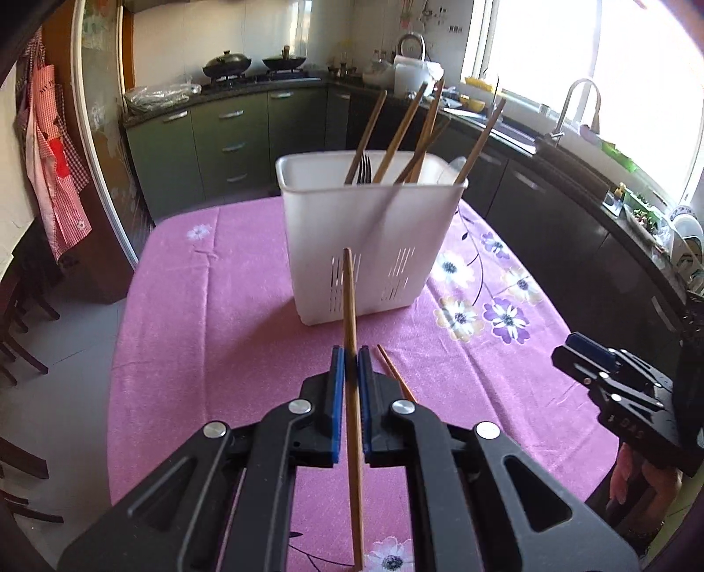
**how far away is the chopstick at (x=350, y=308) from the camera in this shot
Tell me briefly.**
Somewhere near 13.9 centimetres.

**how far away is point (x=518, y=177) from the camera in this shot
Tell me briefly.**
Somewhere near 69.2 centimetres.

**how far away is point (x=457, y=75) from the camera in this shot
Tell me briefly.**
Somewhere near 114.3 centimetres.

**how far away is point (x=533, y=292) from the camera in this shot
Tell me briefly.**
Somewhere near 33.8 centimetres.

**how far away is point (x=563, y=343) from the camera in this shot
Tell me briefly.**
Somewhere near 28.1 centimetres.

**how far away is point (x=246, y=117) from the camera in this shot
Tell me briefly.**
Somewhere near 129.5 centimetres.

**i need the depth for point (x=309, y=269)
Tell me briefly.**
21.1 centimetres or so.

**What depth would a depth sensor at the camera report for point (x=485, y=430)? Tell me briefly.**
Somewhere near 6.2 centimetres.

